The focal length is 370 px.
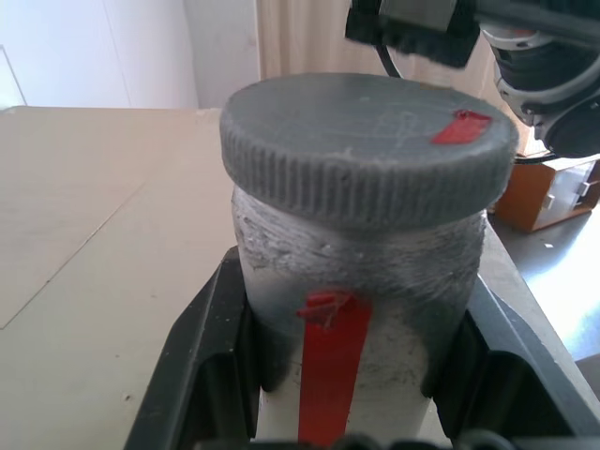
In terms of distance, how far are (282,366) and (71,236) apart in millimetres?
360

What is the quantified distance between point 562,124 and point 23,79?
0.937 metres

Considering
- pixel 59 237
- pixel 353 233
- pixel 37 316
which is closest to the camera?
pixel 353 233

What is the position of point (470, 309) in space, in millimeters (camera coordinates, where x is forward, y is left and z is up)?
(66, -30, -15)

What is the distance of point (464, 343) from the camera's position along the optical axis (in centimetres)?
6.4

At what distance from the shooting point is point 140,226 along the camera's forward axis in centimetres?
36.8

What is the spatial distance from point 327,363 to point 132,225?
0.355m

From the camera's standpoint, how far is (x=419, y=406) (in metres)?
0.071

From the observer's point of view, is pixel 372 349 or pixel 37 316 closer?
pixel 372 349

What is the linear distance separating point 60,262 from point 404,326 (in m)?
0.349

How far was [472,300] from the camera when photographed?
68mm

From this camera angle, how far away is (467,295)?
0.063 metres

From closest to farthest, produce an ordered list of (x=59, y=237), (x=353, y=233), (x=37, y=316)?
(x=353, y=233) < (x=37, y=316) < (x=59, y=237)

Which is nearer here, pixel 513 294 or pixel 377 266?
pixel 377 266

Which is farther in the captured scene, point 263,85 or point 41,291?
point 41,291

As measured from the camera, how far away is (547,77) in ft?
0.692

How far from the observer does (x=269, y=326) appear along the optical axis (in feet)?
0.209

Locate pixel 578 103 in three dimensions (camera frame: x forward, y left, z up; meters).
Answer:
(0.227, -0.174, 0.077)

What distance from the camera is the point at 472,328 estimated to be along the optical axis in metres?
0.063

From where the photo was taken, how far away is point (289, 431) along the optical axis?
0.246 ft

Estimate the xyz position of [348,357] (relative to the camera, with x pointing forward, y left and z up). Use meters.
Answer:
(0.060, -0.008, -0.022)

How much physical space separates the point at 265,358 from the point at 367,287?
2.7 cm
